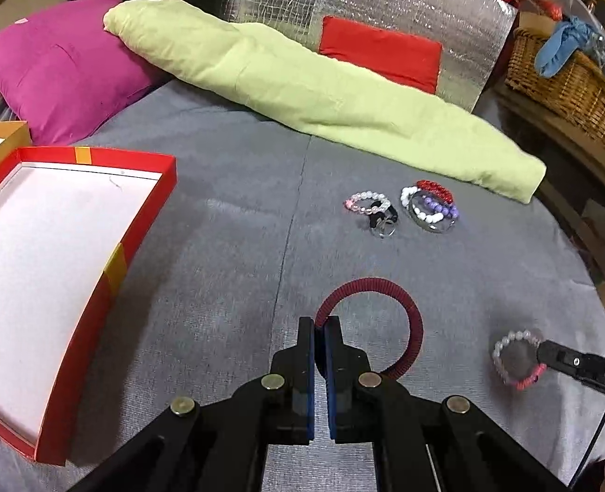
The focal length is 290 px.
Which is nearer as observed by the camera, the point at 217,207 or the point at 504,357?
the point at 504,357

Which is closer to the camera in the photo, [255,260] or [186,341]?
[186,341]

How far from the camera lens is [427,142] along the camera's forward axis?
43.9cm

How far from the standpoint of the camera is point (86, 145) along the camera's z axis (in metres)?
0.269

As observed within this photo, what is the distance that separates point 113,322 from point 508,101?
116.1 cm

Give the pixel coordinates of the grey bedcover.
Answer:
(221,220)

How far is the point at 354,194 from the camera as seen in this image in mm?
325

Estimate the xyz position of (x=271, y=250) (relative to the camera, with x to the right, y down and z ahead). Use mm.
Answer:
(-26, 4, 234)

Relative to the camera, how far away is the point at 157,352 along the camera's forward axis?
14.9cm

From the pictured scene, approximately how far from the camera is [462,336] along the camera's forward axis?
0.680 ft

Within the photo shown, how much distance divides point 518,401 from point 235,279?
0.853 feet

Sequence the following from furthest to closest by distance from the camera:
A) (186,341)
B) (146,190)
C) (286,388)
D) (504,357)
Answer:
(146,190)
(504,357)
(186,341)
(286,388)

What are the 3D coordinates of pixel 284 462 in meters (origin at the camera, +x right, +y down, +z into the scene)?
(-0.011, 0.118, 0.123)

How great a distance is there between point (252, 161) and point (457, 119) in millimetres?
417

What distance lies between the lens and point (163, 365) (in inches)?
5.73

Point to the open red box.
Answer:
(53,257)

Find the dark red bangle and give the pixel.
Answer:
(373, 304)

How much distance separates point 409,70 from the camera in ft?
2.450

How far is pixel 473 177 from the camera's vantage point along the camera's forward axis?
0.444 meters

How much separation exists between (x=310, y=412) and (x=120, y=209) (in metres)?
0.236
